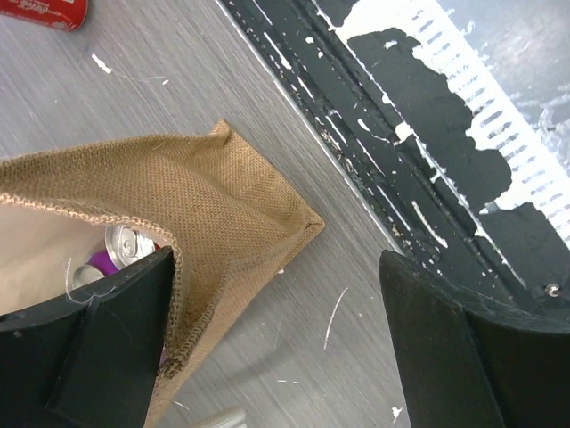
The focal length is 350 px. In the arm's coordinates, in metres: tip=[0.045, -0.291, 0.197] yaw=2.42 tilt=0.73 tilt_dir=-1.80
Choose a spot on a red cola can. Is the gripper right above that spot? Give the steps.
Red cola can: pixel (64, 15)
Spot straight below the gripper: (363, 186)
Error right in the picture: about -0.311 m
Error up in the picture: about 0.163 m
Picture right, in the arm's axes = (cos(yaw), sin(yaw)) = (cos(2.42), sin(2.42)) = (-0.751, 0.661)
Picture up, in the arm's axes = (-sin(yaw), cos(yaw)) = (-0.661, -0.751)
Move = error right * picture right + error up * picture up = -0.311 * (-0.751, 0.661) + 0.163 * (-0.661, -0.751) = (0.126, -0.328) m
New position = tip + move = (0.045, -0.291) + (0.126, -0.328) = (0.171, -0.619) m
Length of the move = sqrt(0.126^2 + (-0.328)^2) = 0.351 m
Lined up (within 0.02 m)? 0.351 >= 0.02, so no
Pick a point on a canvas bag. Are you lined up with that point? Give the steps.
Canvas bag: pixel (116, 180)
Spot straight below the gripper: (363, 186)
Error right in the picture: about -0.118 m
Error up in the picture: about 0.021 m
Picture right, in the arm's axes = (cos(yaw), sin(yaw)) = (cos(2.42), sin(2.42)) = (-0.751, 0.661)
Picture up, in the arm's axes = (-sin(yaw), cos(yaw)) = (-0.661, -0.751)
Move = error right * picture right + error up * picture up = -0.118 * (-0.751, 0.661) + 0.021 * (-0.661, -0.751) = (0.075, -0.094) m
New position = tip + move = (0.045, -0.291) + (0.075, -0.094) = (0.120, -0.385) m
Length of the move = sqrt(0.075^2 + (-0.094)^2) = 0.120 m
Lined up (within 0.02 m)? 0.120 >= 0.02, so no
